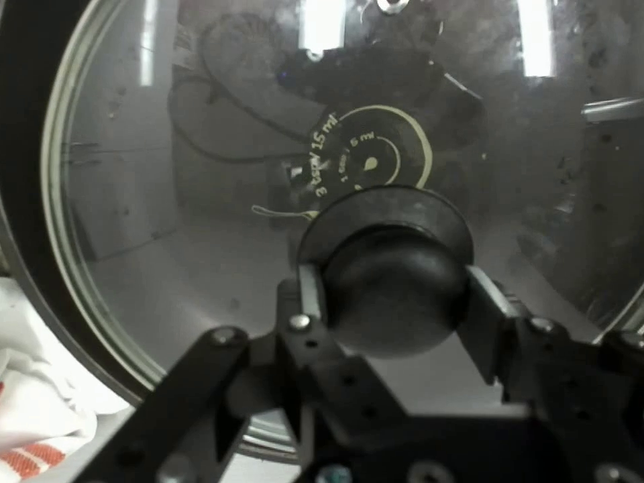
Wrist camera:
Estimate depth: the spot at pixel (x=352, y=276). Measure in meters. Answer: 0.15 m
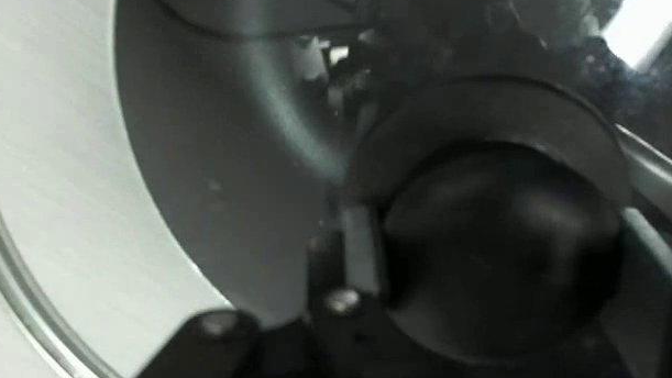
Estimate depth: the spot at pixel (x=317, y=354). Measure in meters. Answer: 0.12 m
